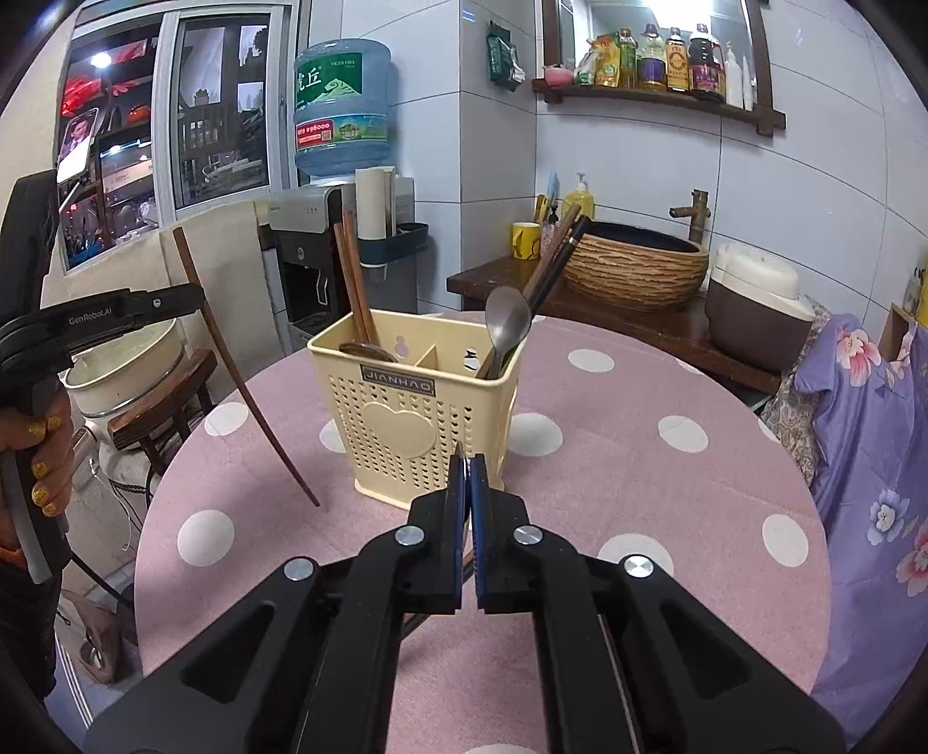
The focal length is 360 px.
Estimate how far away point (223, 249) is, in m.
0.79
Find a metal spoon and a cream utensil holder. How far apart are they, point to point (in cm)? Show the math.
Metal spoon: at (507, 312), depth ~ 22.5 cm
Cream utensil holder: at (401, 417), depth ~ 23.3 cm
Gap across the image ~ 9.7 cm
Depth gap = 23.3 - 22.5 = 0.8 cm
Total distance = sqrt(gap across the image**2 + depth gap**2) = sqrt(9.7**2 + 0.8**2) = 9.7 cm
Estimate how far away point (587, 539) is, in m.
0.27
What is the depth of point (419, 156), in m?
0.81
